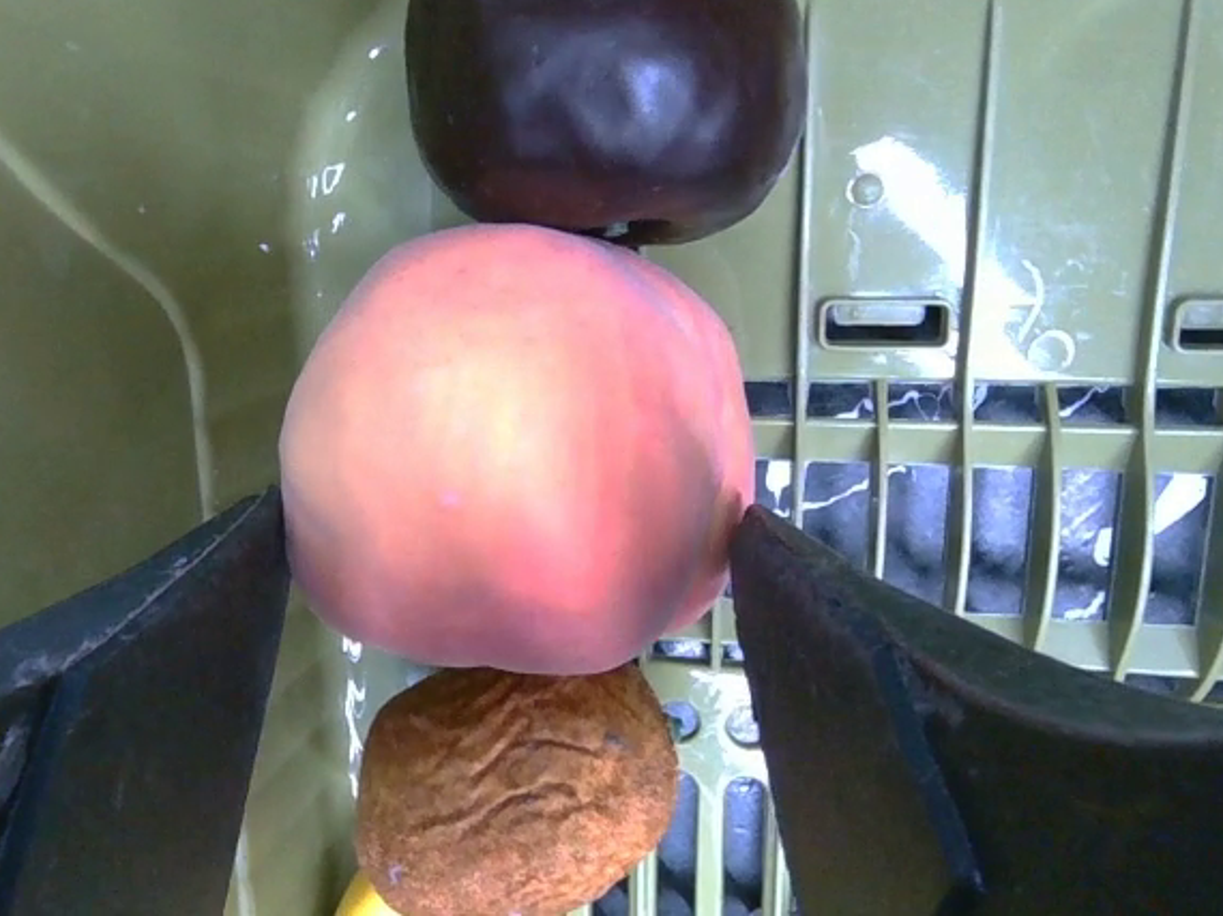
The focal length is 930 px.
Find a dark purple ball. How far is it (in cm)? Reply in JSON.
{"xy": [606, 58], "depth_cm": 12.7}
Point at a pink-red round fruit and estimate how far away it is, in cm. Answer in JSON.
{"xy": [513, 449], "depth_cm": 12.2}
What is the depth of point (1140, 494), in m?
0.18
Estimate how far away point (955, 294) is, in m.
0.18
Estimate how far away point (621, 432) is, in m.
0.13
